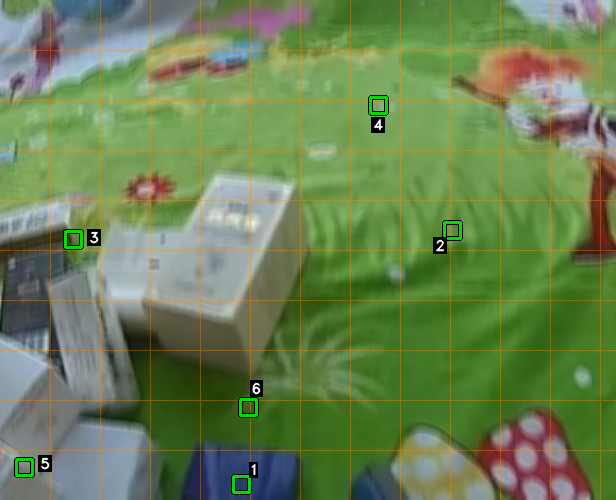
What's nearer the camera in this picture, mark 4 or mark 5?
mark 5

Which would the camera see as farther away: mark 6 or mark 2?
mark 2

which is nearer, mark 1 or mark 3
mark 1

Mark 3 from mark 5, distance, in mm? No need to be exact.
approximately 212 millimetres

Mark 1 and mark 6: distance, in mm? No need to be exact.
approximately 56 millimetres

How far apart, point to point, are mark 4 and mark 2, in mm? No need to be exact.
approximately 145 millimetres

